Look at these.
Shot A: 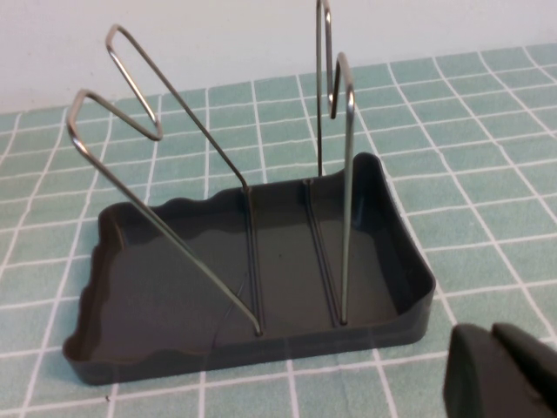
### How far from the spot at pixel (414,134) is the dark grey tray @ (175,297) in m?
0.265 m

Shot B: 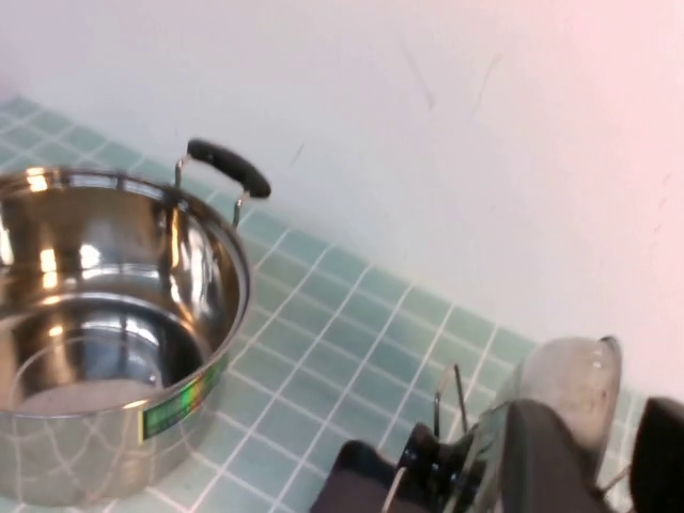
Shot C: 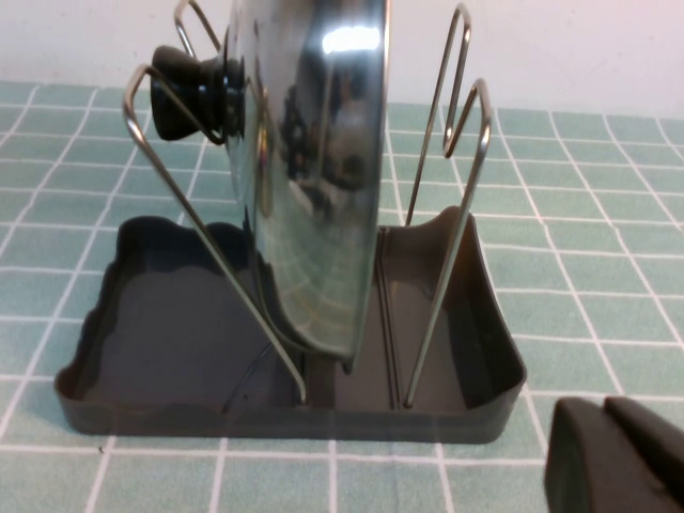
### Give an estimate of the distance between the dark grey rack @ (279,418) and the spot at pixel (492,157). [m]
0.321 m

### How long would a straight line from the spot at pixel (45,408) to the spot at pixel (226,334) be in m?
0.092 m

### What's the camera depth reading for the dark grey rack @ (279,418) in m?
0.289 m

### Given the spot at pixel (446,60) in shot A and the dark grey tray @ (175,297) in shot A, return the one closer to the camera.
the dark grey tray @ (175,297) in shot A

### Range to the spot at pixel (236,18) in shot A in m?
0.535 m

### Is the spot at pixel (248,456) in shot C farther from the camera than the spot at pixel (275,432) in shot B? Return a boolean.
false

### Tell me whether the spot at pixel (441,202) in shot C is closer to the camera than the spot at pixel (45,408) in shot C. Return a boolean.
false

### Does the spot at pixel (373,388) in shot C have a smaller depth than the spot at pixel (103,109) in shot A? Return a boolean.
true

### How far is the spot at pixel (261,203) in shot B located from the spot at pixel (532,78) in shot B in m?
0.319 m

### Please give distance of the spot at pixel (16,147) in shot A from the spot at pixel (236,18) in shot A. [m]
0.248 m

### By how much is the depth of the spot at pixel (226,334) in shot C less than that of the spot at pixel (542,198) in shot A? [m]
0.055 m

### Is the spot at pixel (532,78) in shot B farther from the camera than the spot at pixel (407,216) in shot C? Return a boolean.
true

